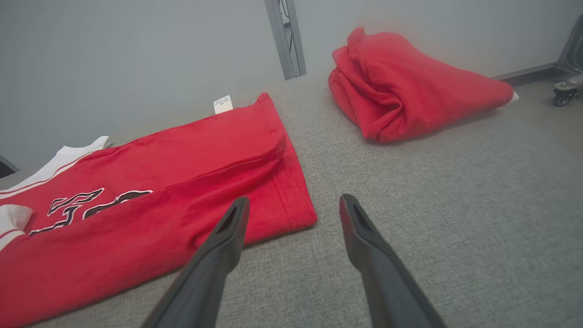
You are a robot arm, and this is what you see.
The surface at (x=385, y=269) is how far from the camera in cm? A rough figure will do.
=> 7 centimeters
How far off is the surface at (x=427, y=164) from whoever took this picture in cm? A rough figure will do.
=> 19 centimeters
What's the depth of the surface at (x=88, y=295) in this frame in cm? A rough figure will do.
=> 16 centimeters
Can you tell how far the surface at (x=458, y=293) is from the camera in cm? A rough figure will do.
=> 12 centimeters
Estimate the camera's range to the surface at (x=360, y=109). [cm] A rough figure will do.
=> 22 centimeters
